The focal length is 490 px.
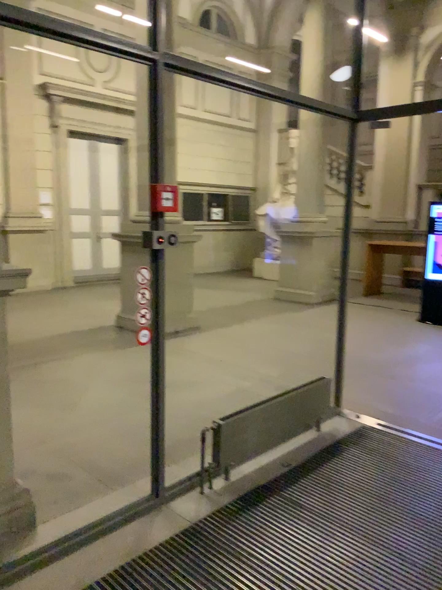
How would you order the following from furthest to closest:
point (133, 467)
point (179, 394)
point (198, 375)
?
point (198, 375)
point (179, 394)
point (133, 467)

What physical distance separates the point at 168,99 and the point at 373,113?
186 centimetres

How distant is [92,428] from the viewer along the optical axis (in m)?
3.59

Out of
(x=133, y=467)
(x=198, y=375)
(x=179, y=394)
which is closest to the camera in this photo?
(x=133, y=467)

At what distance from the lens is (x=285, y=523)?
254cm

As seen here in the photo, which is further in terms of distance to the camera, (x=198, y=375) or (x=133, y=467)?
(x=198, y=375)

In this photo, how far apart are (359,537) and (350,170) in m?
2.52

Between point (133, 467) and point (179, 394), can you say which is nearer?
point (133, 467)

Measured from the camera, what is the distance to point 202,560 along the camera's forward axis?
2244mm

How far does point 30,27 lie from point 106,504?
229cm

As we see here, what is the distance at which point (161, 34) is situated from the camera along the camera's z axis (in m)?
2.37

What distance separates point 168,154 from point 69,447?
6.72 ft

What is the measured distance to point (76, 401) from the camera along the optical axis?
411cm

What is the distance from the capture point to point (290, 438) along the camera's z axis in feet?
11.3

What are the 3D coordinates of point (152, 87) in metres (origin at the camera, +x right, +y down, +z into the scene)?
(-0.33, -0.98, 2.39)

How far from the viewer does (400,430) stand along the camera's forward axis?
3682mm

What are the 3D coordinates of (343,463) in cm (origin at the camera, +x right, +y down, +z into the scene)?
(80, 114, 318)

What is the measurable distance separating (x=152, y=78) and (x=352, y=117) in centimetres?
182

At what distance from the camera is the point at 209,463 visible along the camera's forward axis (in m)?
2.83

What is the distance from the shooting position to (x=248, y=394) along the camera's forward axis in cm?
456

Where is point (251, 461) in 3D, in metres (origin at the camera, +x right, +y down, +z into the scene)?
(0.20, 1.09, 3.10)

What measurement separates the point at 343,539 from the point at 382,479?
0.69m
